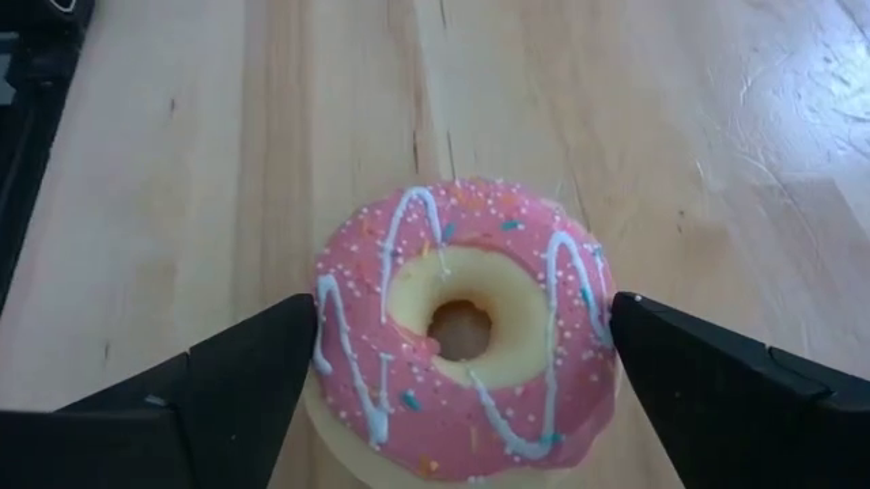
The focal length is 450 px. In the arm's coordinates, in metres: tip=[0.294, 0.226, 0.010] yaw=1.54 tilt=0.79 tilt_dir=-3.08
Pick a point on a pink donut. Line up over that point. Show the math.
Pink donut: pixel (460, 429)
Spot straight below the gripper: (475, 322)
Error right in the image ~ -0.004 m
Error up in the image ~ -0.026 m
Image right, in the arm's axes = (cos(yaw), sin(yaw)) = (cos(1.54), sin(1.54)) = (0.031, 1.000)
Image up, in the arm's axes = (-sin(yaw), cos(yaw)) = (-1.000, 0.031)
Move = error right * image right + error up * image up = -0.004 * (0.031, 1.000) + (-0.026) * (-1.000, 0.031) = (0.026, -0.005) m
New position = tip + move = (0.294, 0.226) + (0.026, -0.005) = (0.320, 0.221) m
Distance to move = sqrt(0.026**2 + (-0.005)**2) = 0.026 m
Already lined up (within 0.02 m)? 0.026 >= 0.02, so no
